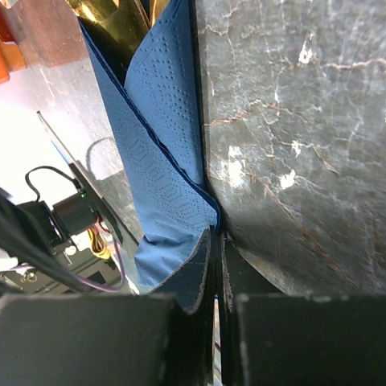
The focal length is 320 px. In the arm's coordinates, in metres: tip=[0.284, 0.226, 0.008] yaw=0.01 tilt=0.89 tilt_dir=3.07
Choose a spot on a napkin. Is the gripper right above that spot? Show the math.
Napkin: pixel (163, 161)
Going straight down, the gripper lands at: (223, 233)
Error right in the picture ≈ -0.029 m
Error up in the picture ≈ 0.033 m
Picture right, in the arm's axes = (cos(yaw), sin(yaw)) = (cos(0.01), sin(0.01)) = (1.000, 0.010)
Picture up, in the arm's axes = (-sin(yaw), cos(yaw)) = (-0.010, 1.000)
Move = error right × picture right + error up × picture up = -0.029 × (1.000, 0.010) + 0.033 × (-0.010, 1.000) = (-0.029, 0.033) m
Goal = tip + move = (0.284, 0.226) + (-0.029, 0.033) = (0.255, 0.259) m
Length of the move = √((-0.029)² + 0.033²) = 0.044 m
Lined up (within 0.02 m)? 0.044 ≥ 0.02, so no
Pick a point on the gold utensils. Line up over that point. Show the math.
Gold utensils: pixel (115, 20)
Going straight down, the gripper lands at: (223, 233)
Error right in the picture ≈ -0.055 m
Error up in the picture ≈ 0.083 m
Picture right, in the arm's axes = (cos(yaw), sin(yaw)) = (cos(0.01), sin(0.01)) = (1.000, 0.010)
Picture up, in the arm's axes = (-sin(yaw), cos(yaw)) = (-0.010, 1.000)
Move = error right × picture right + error up × picture up = -0.055 × (1.000, 0.010) + 0.083 × (-0.010, 1.000) = (-0.056, 0.082) m
Goal = tip + move = (0.284, 0.226) + (-0.056, 0.082) = (0.228, 0.308) m
Length of the move = √((-0.056)² + 0.082²) = 0.099 m
Lined up before moving (within 0.02 m)? 0.099 ≥ 0.02, so no
